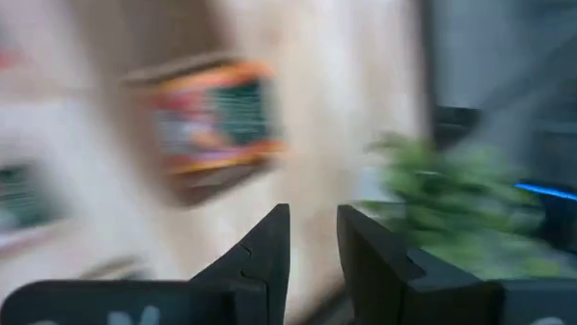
Prompt: Say which is more distant from the camera: the spot at pixel (371, 308) or the spot at pixel (414, 198). Answer in JSON.
Response: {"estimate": "spot at pixel (414, 198)"}

Prompt: what is distance of the spot at pixel (269, 50) to the camera
Use centimeters. Answer in JSON.
Response: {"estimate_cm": 27.2}

Prompt: What depth does the camera see the spot at pixel (491, 207) at? Use centimeters. Answer in JSON.
Response: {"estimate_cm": 28.4}

Prompt: Checking: how far is the spot at pixel (196, 263) from the spot at pixel (414, 198)? Use centimeters. Answer in JSON.
Response: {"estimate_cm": 19.7}

Prompt: What's the range from the camera to the spot at pixel (196, 263)? Use centimeters. Answer in JSON.
Response: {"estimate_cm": 26.7}

